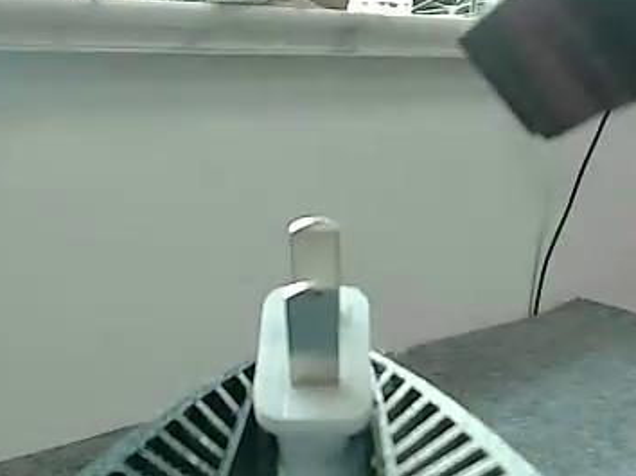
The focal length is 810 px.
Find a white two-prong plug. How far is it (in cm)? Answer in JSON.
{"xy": [315, 370], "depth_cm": 11.6}
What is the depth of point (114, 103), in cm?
48.3
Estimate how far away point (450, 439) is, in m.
0.102
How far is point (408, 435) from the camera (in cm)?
10.4
